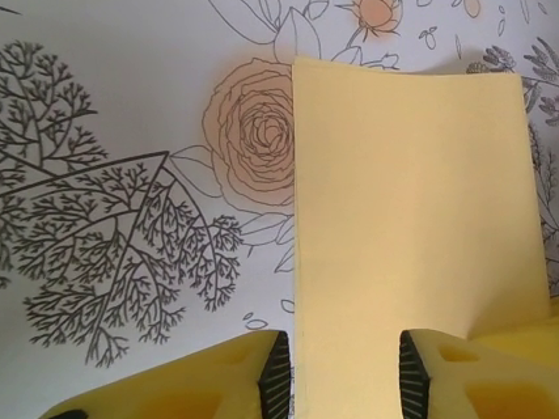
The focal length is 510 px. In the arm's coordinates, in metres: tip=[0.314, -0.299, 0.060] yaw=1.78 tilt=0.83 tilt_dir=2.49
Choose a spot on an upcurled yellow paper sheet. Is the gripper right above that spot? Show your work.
Upcurled yellow paper sheet: at (419, 225)
Where the gripper would land: (233, 309)
Offset right in the image ≈ 0.063 m
Offset up in the image ≈ 0.018 m
Image right, in the arm's axes = (cos(yaw), sin(yaw)) = (cos(1.78), sin(1.78)) = (-0.208, 0.978)
Image up, in the arm's axes = (-sin(yaw), cos(yaw)) = (-0.978, -0.208)
Move = offset right × image right + offset up × image up = 0.063 × (-0.208, 0.978) + 0.018 × (-0.978, -0.208) = (-0.031, 0.058) m
Target = tip + move = (0.314, -0.299) + (-0.031, 0.058) = (0.283, -0.241) m
Length of the move = √((-0.031)² + 0.058²) = 0.066 m
Lined up (within 0.02 m)? 0.066 ≥ 0.02, so no
